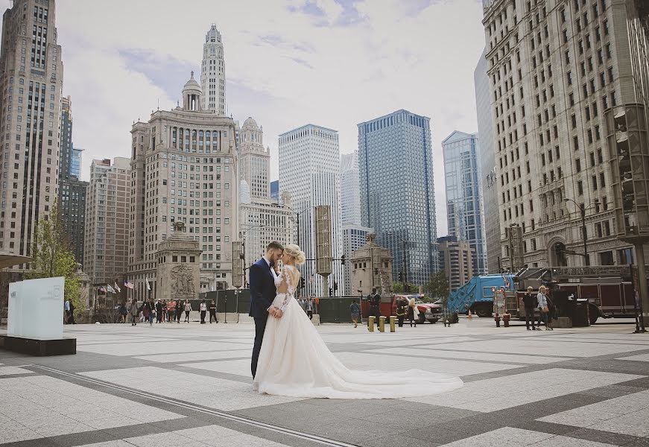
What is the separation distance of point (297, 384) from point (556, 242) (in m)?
59.8

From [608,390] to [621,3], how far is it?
57.9 meters

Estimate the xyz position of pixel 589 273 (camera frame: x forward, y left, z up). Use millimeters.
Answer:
(31094, -16379, -3114)

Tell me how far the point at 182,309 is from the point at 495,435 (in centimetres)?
4688

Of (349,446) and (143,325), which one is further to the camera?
(143,325)

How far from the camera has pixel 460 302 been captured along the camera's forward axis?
42.8m

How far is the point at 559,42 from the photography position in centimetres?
6250

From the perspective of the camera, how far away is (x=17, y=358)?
1221cm

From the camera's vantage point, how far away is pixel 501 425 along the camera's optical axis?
5016 mm

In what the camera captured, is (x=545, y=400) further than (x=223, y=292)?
No

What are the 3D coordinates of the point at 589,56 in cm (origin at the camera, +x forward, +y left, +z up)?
(5681, -3001, 1884)

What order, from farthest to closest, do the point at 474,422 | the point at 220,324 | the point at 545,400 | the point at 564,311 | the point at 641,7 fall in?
the point at 220,324 > the point at 641,7 > the point at 564,311 > the point at 545,400 > the point at 474,422

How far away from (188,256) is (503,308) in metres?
56.0

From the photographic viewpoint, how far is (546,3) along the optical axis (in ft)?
213

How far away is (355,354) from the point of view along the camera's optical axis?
41.7ft

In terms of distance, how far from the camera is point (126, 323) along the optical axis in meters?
45.4

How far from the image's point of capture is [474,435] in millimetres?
4637

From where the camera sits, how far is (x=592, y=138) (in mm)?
55531

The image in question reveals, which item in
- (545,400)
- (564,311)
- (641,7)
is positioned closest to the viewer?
(545,400)

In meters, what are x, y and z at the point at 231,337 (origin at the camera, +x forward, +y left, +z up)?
(21.47, 3.98, -4.86)

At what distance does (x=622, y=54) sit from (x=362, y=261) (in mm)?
41415

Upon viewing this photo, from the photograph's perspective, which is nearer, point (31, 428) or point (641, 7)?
point (31, 428)

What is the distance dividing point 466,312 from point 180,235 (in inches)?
1951
